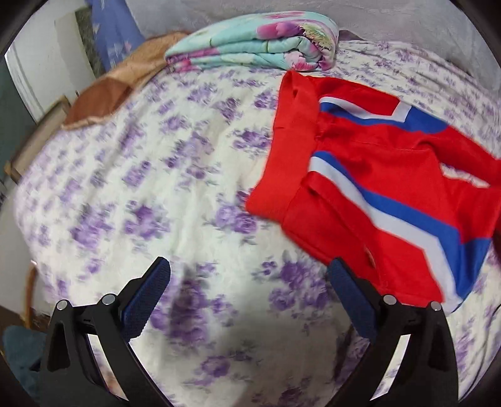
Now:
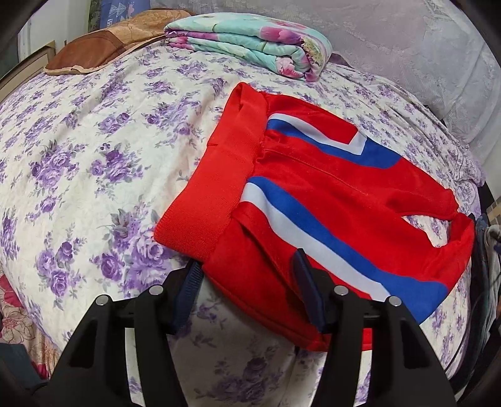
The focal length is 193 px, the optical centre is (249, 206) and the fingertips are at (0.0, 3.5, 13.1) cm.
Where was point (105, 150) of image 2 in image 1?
[132, 208]
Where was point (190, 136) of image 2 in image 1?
[205, 178]
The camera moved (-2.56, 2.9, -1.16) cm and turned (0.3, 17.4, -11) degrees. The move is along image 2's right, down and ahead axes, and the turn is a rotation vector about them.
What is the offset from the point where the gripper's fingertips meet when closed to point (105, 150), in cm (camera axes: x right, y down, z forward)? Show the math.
Match in image 1: (132, 208)
Lens distortion: too large to triangulate
Estimated depth ≈ 14.8 cm
Right of the camera ≈ -14.4 cm
Down from the camera ≈ -5.6 cm
Offset = (right, down, depth) - fingertips = (-14.4, -5.6, 14.8) - (0.0, 3.5, 13.1) = (-14.4, -9.1, 1.7) cm
Between the fingers? no
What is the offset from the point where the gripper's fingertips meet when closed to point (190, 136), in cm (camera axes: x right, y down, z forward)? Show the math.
Match in image 1: (205, 178)
Lens distortion: too large to triangulate
Estimated depth ≈ 17.6 cm
Right of the camera ≈ -5.8 cm
Down from the camera ≈ -6.9 cm
Offset = (right, down, depth) - fingertips = (-5.8, -6.9, 17.6) - (0.0, 3.5, 13.1) = (-5.8, -10.4, 4.5) cm
Between the fingers? no
